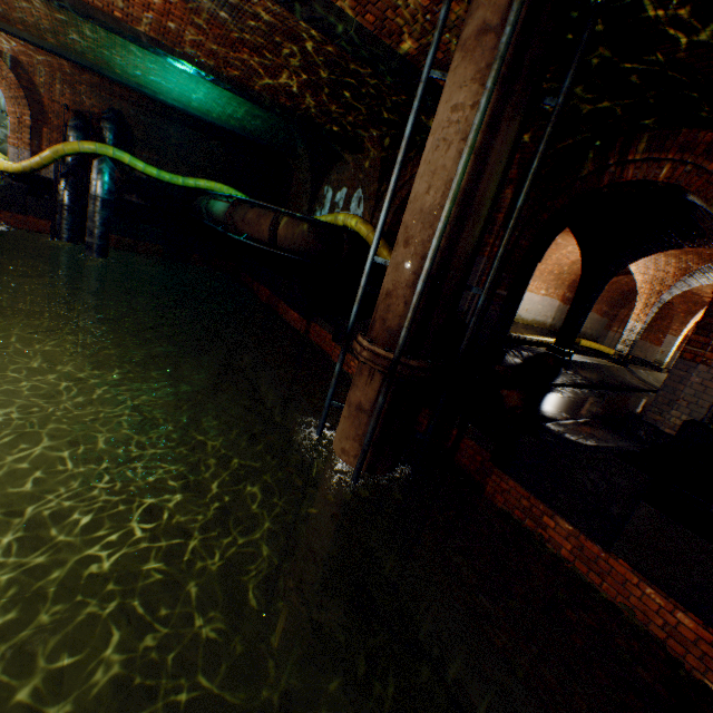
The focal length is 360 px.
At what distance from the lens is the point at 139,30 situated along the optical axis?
24.0 feet

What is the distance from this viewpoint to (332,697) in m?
5.58

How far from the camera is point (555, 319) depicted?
20203mm

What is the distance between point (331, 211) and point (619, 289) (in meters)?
18.5

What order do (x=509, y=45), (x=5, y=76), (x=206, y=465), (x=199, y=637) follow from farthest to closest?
(x=5, y=76) → (x=206, y=465) → (x=199, y=637) → (x=509, y=45)

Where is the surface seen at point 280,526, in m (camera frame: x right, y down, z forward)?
(-1.77, 3.94, 8.26)

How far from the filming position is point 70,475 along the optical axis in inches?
338

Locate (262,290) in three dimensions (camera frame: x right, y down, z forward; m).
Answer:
(-3.61, -2.54, 13.66)

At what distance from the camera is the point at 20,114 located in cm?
1341

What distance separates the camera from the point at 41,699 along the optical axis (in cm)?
493

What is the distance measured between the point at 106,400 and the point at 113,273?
6.25 meters

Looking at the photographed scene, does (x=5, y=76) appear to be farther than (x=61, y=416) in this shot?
Yes

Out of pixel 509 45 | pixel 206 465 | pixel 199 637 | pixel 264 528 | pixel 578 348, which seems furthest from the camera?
pixel 578 348

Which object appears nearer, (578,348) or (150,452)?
(150,452)

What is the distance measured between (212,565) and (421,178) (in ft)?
26.2

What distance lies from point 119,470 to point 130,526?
1.97m

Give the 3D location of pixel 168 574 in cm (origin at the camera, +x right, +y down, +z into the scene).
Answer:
(-362, 420, 687)

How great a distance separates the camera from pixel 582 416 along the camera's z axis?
7.18 meters

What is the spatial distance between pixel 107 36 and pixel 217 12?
5131 millimetres

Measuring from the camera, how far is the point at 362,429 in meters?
4.75

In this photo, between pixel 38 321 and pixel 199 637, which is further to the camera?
pixel 38 321

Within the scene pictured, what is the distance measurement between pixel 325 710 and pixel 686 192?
385 inches

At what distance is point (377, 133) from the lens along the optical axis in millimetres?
9508
